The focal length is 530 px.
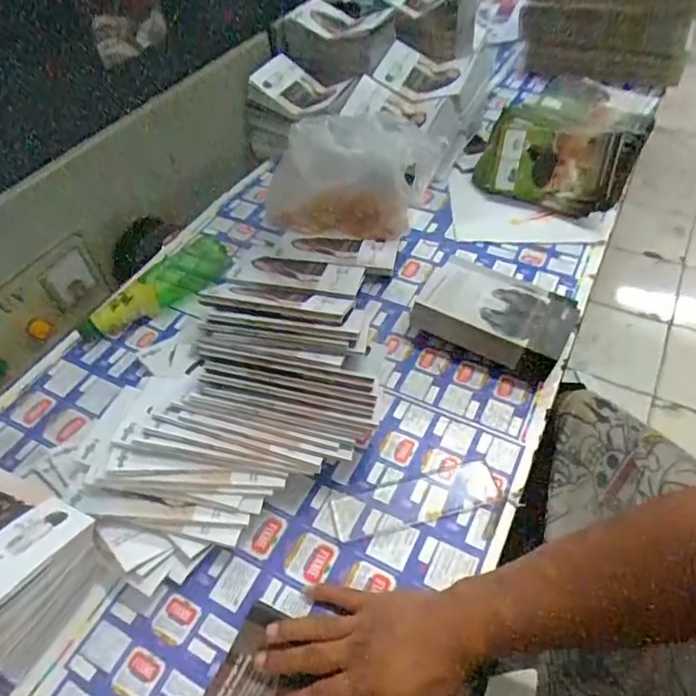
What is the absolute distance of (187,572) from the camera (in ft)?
1.606

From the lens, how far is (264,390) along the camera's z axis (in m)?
0.530

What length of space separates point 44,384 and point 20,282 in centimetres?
14.3

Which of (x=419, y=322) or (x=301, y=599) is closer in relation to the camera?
(x=301, y=599)

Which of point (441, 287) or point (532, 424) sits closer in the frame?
point (532, 424)

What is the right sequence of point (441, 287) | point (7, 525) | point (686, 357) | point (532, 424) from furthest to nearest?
1. point (686, 357)
2. point (441, 287)
3. point (532, 424)
4. point (7, 525)

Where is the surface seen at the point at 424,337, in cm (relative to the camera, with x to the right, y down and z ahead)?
(9.6, -1.3, 65.7)

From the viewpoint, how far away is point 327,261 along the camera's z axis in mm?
743

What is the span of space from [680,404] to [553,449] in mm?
1041

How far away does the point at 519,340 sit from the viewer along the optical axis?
1.966ft

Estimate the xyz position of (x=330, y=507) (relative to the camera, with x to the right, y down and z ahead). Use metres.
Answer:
(-0.018, 0.160, 0.530)

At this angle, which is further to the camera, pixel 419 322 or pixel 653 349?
pixel 653 349

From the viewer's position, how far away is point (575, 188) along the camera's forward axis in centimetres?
80.8

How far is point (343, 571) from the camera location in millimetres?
489

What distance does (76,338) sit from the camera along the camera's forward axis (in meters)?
0.708

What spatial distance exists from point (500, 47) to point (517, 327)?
101.4cm

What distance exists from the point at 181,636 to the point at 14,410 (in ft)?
1.189

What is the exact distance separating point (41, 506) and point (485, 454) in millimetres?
425

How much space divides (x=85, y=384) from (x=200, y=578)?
12.10 inches

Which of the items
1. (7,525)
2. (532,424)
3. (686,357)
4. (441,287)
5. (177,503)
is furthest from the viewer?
(686,357)

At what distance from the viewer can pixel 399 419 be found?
0.599 m

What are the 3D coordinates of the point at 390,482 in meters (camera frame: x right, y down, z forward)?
(0.043, 0.139, 0.543)

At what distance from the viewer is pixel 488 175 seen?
863 millimetres
